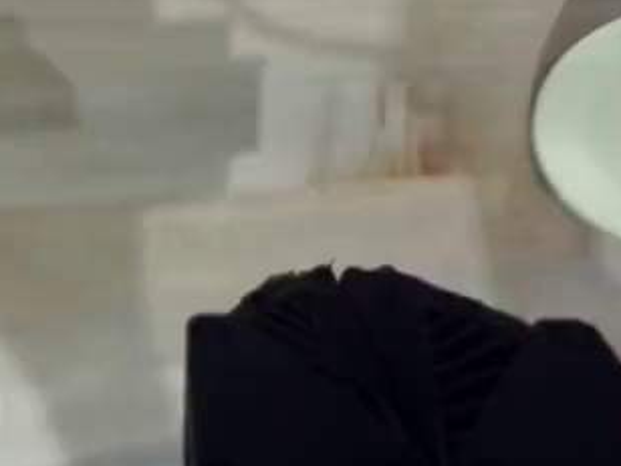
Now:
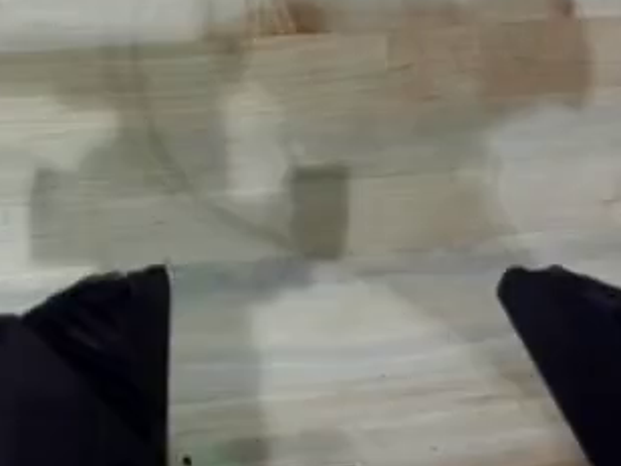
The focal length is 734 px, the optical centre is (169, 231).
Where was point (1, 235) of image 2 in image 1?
[4, 428]
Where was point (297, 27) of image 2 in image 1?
[422, 167]
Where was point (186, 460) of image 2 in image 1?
out of view
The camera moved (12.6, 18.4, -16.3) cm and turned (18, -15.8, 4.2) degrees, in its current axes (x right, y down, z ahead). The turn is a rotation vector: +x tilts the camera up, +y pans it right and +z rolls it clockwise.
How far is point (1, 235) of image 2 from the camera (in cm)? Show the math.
Same point in image 1: (4, 428)
Lens distortion: small
Without the rotation = (4, 428) rotated by (-18, 15.8, -4.2) degrees = (228, 707)
Shift in y = 707 - 235 = 472 px
Pixels from centre = 707 - 231 = 476 px
Depth = (focal length × move down - pixels from centre × move ahead) / shift = (734 × 18.4 - 476 × (-16.3)) / 472 = (13505.6 - (-7758.8)) / 472 = 21264.4 / 472 = 45.1 cm
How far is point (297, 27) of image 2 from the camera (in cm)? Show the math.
Same point in image 1: (422, 167)
Lens distortion: small
Without the rotation = (422, 167) rotated by (-18, 15.8, -4.2) degrees = (692, 380)
Shift in x = 692 - 297 = 395 px
Pixels from centre = 692 - 169 = 523 px
Depth = (focal length × move right - pixels from centre × move ahead) / shift = (734 × 12.6 - 523 × (-16.3)) / 395 = (9248.4 - (-8524.9)) / 395 = 17773.3 / 395 = 45.0 cm
